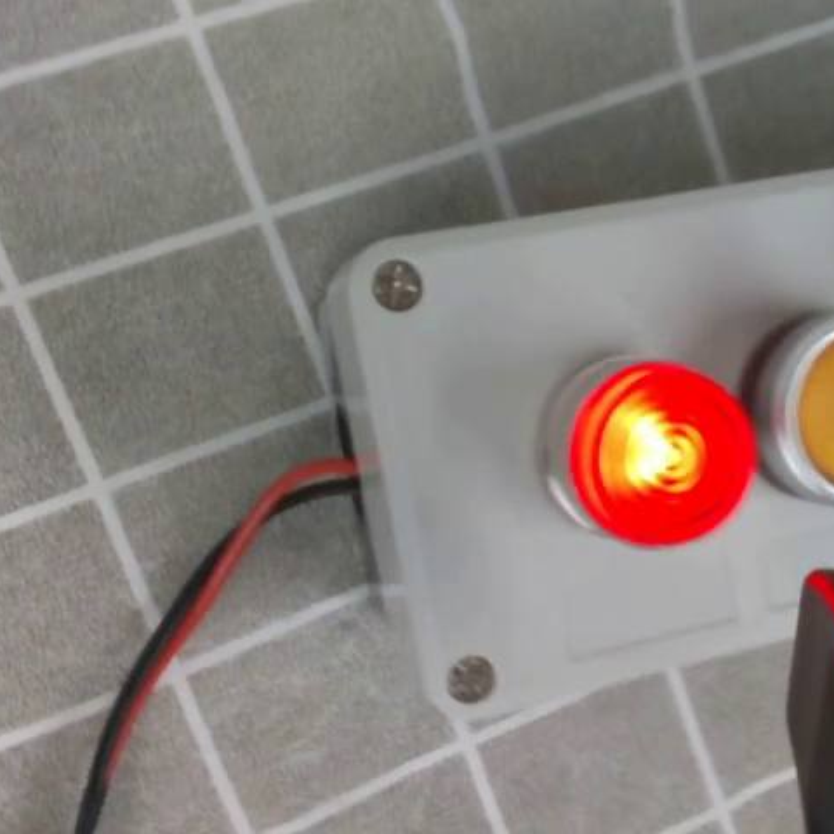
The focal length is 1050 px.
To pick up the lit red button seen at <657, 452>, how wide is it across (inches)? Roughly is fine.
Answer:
About 1 in
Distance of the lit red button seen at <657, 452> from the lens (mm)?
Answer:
About 136 mm
